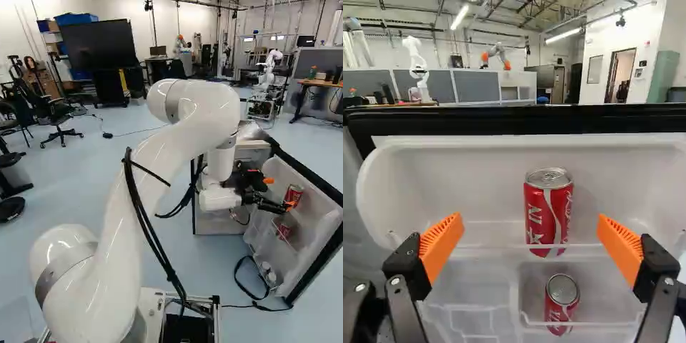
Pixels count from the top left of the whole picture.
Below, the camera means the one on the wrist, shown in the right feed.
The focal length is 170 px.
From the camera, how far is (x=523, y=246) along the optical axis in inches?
7.85

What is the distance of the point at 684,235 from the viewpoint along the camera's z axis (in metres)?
0.168

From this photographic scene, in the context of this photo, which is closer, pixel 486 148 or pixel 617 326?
pixel 486 148

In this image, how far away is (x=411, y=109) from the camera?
0.702ft

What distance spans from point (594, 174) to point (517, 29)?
9095 millimetres

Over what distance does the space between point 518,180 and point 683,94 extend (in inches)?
294.25

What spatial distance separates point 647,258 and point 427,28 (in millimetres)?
8448

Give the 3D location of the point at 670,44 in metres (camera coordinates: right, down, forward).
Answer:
(4.815, -3.939, 4.809)

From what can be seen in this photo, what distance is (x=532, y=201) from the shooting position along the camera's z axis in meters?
0.180

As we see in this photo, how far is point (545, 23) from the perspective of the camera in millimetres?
7313

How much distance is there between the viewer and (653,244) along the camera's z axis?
0.360 ft

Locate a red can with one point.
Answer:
(548, 214)

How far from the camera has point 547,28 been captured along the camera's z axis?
7387mm

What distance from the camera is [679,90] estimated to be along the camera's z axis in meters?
4.918

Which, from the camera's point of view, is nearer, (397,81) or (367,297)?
(367,297)

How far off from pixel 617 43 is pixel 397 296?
814.4 cm

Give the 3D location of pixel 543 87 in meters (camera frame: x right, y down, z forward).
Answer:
(1.409, -3.976, 8.178)

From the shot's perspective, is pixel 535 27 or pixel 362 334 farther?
pixel 535 27
